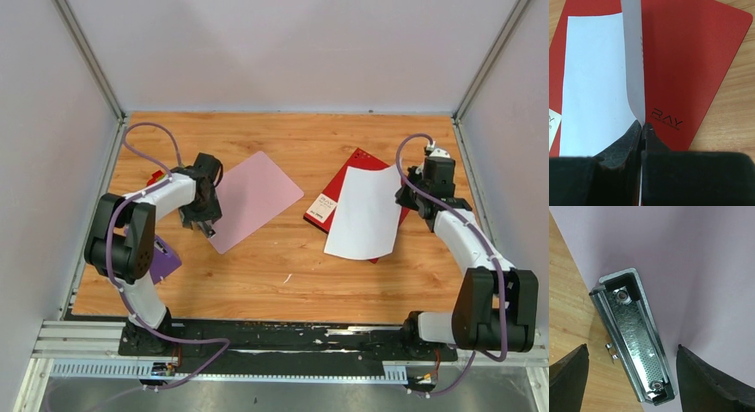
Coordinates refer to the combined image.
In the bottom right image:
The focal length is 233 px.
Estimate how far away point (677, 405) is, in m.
0.178
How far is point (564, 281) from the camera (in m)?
0.136
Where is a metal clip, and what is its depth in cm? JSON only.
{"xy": [633, 335], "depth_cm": 14.1}
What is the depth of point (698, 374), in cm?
9.9
